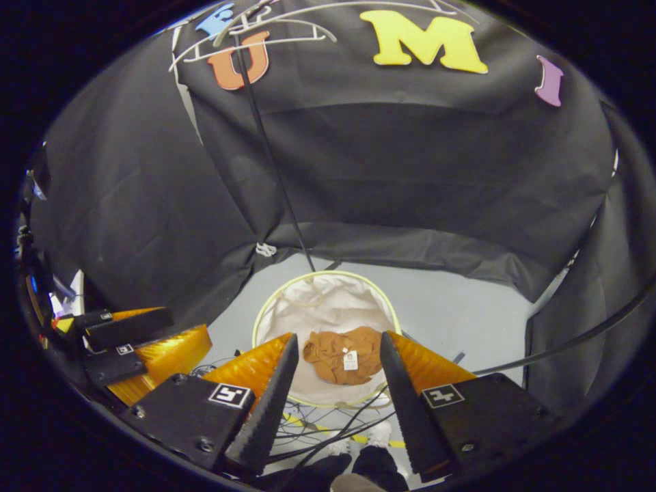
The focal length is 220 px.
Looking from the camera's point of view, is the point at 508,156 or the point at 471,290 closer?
the point at 508,156

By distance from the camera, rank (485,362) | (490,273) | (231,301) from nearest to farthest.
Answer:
(485,362), (490,273), (231,301)

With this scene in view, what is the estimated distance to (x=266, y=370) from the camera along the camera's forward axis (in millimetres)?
97

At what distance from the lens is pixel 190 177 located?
0.76 metres

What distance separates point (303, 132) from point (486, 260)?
0.94 m

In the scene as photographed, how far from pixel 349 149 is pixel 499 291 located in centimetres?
87.4

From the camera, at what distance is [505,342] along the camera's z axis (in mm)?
510

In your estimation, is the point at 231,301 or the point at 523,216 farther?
the point at 231,301

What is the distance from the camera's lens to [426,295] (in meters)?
0.83

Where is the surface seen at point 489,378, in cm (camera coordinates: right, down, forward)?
(7.2, 6.8, 6.0)

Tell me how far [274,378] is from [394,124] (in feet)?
2.43

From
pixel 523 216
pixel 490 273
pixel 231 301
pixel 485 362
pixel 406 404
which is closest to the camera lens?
pixel 406 404

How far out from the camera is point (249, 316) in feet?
2.80

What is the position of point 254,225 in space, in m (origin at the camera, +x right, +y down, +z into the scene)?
(-0.378, -0.122, 1.079)

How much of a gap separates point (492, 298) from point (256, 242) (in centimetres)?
116.8

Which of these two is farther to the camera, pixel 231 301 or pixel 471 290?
pixel 231 301

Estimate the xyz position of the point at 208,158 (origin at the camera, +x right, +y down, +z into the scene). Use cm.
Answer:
(-53.7, -44.0, 79.9)

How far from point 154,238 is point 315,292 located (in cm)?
80.4

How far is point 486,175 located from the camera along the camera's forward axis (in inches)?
22.90

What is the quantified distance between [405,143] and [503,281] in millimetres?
752

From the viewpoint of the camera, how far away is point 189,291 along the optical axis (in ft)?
3.25

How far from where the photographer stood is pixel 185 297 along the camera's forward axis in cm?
97.9

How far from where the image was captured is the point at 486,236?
2.485 feet
